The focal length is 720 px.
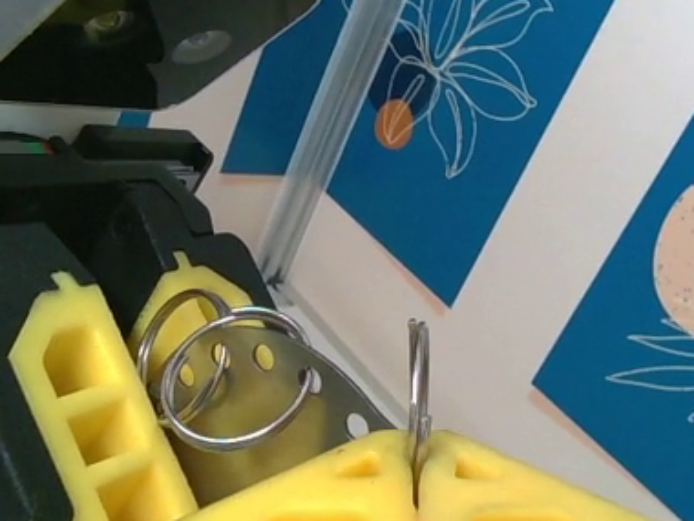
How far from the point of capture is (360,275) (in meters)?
0.911

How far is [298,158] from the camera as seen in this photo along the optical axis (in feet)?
3.052

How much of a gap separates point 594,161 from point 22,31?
637mm

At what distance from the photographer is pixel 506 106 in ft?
2.418

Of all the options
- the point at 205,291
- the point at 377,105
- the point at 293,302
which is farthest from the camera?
the point at 293,302

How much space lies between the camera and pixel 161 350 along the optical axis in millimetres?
137

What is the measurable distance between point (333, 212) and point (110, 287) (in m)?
0.802

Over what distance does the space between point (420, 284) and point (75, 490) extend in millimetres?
748

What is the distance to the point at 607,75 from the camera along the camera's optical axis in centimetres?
65.4

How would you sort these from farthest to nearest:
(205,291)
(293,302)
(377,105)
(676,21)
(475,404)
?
(293,302) → (377,105) → (475,404) → (676,21) → (205,291)

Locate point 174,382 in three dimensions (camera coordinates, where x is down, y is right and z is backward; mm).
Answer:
(22, -30, -133)

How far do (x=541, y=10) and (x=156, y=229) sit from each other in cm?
65.5

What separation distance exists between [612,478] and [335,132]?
515 mm

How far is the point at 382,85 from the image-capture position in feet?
2.840

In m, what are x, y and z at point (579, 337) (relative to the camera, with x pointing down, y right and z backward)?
(0.075, 0.228, -0.692)

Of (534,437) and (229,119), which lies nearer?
(534,437)

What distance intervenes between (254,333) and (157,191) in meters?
0.038

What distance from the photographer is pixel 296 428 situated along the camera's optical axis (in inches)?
5.38

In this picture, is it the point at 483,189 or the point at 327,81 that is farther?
the point at 327,81

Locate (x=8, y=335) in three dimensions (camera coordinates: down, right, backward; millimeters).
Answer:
(10, -48, -106)

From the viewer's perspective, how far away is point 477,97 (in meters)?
0.764

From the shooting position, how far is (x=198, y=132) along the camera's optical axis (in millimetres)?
823

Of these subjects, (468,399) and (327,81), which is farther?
(327,81)
